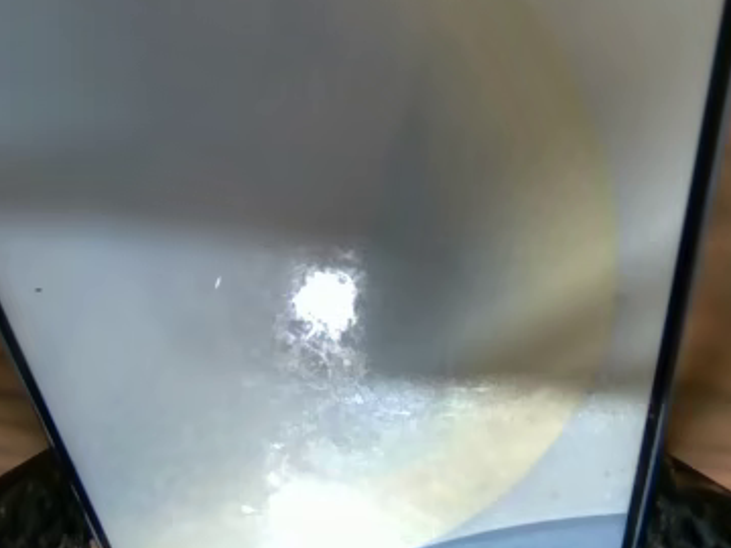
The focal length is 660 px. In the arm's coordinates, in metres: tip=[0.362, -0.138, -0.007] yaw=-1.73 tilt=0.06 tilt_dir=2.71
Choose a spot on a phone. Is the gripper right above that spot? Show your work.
Phone: pixel (315, 116)
Going straight down, the gripper lands at: (362, 484)
Offset right in the image ≈ -0.005 m
Offset up in the image ≈ 0.056 m
Image right, in the arm's axes = (cos(yaw), sin(yaw)) = (cos(-1.73), sin(-1.73)) = (-0.159, -0.987)
Image up, in the arm's axes = (-sin(yaw), cos(yaw)) = (0.987, -0.159)
Move = offset right × image right + offset up × image up = -0.005 × (-0.159, -0.987) + 0.056 × (0.987, -0.159) = (0.056, -0.004) m
Target = tip + move = (0.362, -0.138) + (0.056, -0.004) = (0.418, -0.142) m
Length of the move = √(0.056² + (-0.004)²) = 0.056 m
Lined up (within 0.02 m)? 0.056 ≥ 0.02, so no
